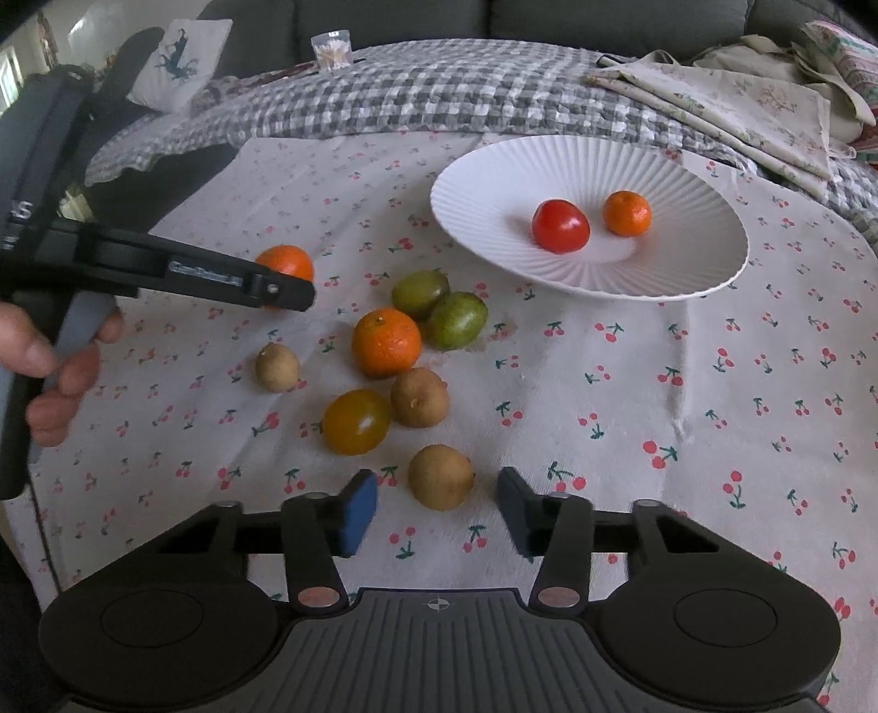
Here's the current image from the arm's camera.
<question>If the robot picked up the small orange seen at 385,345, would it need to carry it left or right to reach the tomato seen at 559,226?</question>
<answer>right</answer>
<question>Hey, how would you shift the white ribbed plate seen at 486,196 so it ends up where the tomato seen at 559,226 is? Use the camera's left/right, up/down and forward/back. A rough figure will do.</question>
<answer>right by 4 centimeters, down by 4 centimeters, back by 4 centimeters</answer>
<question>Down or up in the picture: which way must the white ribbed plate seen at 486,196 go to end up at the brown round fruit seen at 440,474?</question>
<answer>down</answer>
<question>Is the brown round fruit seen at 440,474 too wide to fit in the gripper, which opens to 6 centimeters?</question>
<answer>no</answer>
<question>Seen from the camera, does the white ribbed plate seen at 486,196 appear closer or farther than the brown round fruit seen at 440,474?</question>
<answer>farther</answer>
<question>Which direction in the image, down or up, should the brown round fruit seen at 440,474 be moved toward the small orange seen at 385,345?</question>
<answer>up</answer>
